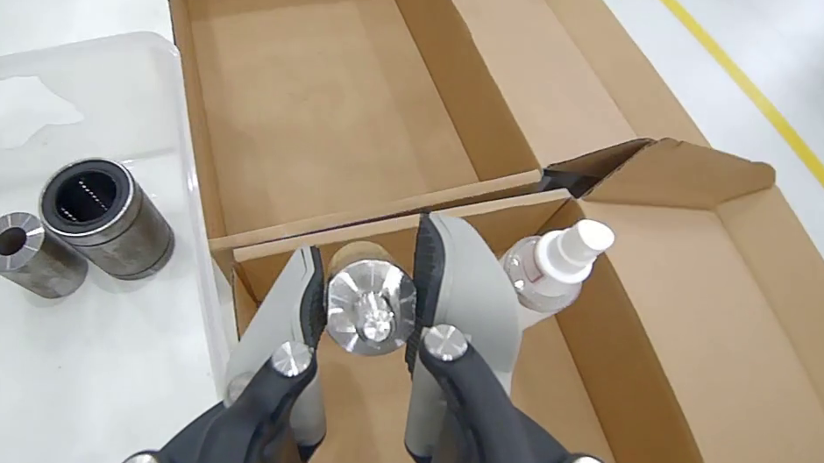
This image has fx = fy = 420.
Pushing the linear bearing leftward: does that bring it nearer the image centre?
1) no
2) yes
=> 1
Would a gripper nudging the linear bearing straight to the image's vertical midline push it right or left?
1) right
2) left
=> 1
